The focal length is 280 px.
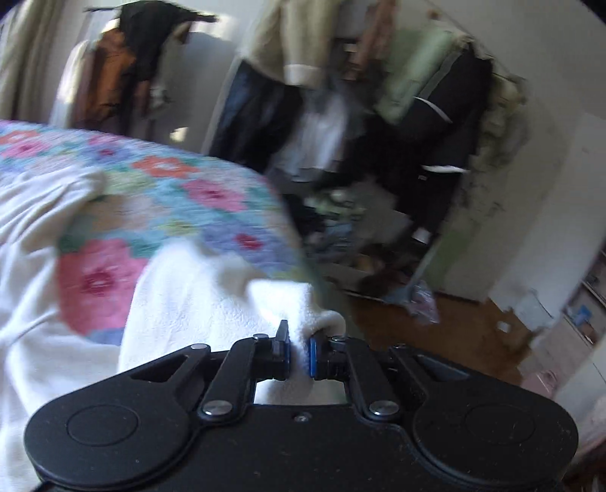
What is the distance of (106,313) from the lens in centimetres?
25.1

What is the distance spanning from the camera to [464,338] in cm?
186.3

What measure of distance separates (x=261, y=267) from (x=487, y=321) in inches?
105.92

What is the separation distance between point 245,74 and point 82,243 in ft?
3.213

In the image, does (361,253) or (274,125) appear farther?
(361,253)

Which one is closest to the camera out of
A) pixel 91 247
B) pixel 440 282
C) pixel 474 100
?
pixel 91 247

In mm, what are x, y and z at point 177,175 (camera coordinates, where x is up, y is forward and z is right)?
(213, 622, -303)

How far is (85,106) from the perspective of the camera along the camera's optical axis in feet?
2.610

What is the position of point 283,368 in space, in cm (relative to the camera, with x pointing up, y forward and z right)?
(-3.8, 9.7, -0.7)

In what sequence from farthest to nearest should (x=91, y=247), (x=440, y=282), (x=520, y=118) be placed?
(x=440, y=282)
(x=520, y=118)
(x=91, y=247)

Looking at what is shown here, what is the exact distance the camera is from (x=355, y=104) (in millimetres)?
1054

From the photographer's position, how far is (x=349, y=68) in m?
0.856

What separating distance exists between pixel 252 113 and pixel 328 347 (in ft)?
3.668

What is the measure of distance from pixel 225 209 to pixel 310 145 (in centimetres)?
74.9

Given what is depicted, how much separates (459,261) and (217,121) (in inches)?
83.35

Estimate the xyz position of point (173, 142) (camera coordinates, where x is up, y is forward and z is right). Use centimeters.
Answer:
(63.7, 128.5, -67.6)

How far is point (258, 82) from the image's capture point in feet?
3.131

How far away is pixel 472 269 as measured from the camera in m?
2.259

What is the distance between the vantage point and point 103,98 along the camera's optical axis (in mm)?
824

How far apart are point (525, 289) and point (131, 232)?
2988mm

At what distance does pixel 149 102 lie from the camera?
0.899 metres

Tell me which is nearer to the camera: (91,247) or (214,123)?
(91,247)

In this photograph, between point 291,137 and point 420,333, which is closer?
point 291,137
